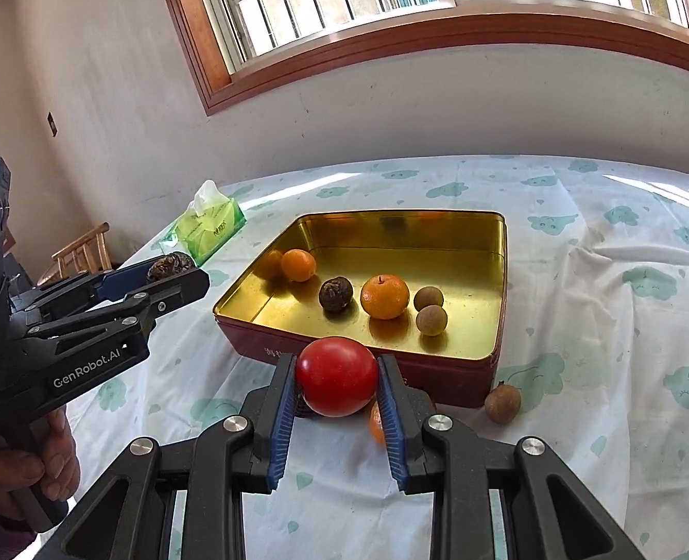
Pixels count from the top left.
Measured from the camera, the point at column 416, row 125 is 648 millimeters away.
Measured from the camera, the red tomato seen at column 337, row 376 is 104 millimeters away.
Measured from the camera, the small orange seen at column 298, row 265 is 336 millimeters away.
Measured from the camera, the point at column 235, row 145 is 907 millimeters away.
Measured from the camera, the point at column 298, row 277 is 340 millimeters away.
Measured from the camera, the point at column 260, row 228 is 510 millimeters away.
